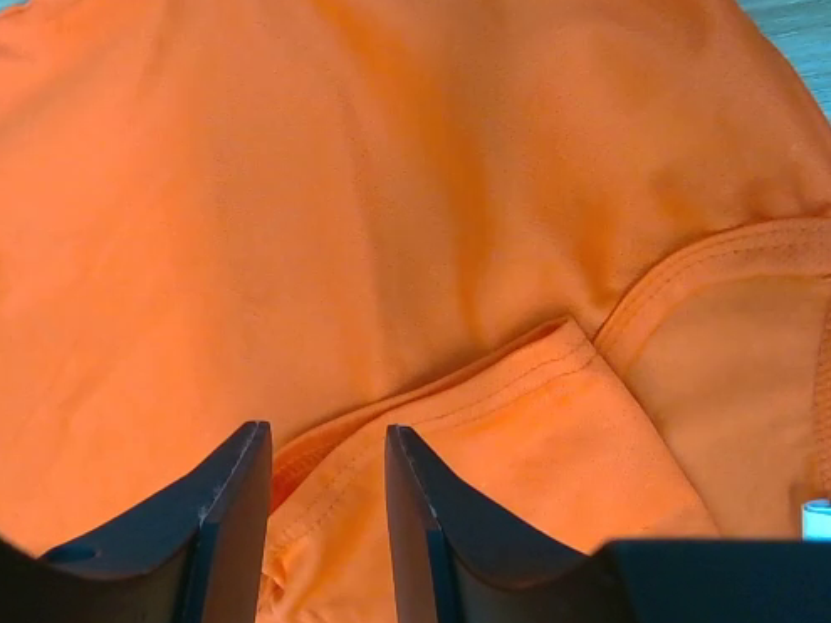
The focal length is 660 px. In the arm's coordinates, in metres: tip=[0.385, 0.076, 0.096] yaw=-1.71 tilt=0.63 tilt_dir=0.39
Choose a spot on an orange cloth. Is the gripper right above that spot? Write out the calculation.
Orange cloth: pixel (522, 209)
Where the gripper would land: (411, 335)
Offset right in the picture ≈ 0.032 m
Offset up in the picture ≈ 0.044 m
Picture right, in the arm's axes = (cos(yaw), sin(yaw)) = (cos(-1.71), sin(-1.71)) = (-0.139, -0.990)
Picture up, in the arm's axes = (-sin(yaw), cos(yaw)) = (0.990, -0.139)
Move = offset right · picture right + offset up · picture up = 0.032 · (-0.139, -0.990) + 0.044 · (0.990, -0.139) = (0.039, -0.038) m
New position = tip + move = (0.385, 0.076) + (0.039, -0.038) = (0.424, 0.038) m
Length of the move = √(0.039² + (-0.038)²) = 0.054 m
Lined up (within 0.02 m)? 0.054 ≥ 0.02, so no
